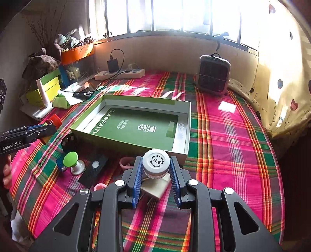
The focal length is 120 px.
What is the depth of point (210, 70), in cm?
32.7
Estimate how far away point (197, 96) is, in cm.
36.2
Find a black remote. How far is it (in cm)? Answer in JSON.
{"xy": [93, 170], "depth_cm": 16.3}
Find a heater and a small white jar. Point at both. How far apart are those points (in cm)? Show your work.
Heater: pixel (213, 74), depth ≈ 33.0 cm
Small white jar: pixel (155, 164), depth ≈ 11.1 cm
Offset in the image plane ≈ 28.8 cm
Depth offset = 33.0 - 11.1 = 21.9 cm
Total distance = √(offset in the image plane² + depth offset²) = √(28.8² + 21.9²) = 36.2 cm
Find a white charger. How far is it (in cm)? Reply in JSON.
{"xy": [155, 187], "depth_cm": 14.9}
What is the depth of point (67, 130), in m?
0.264
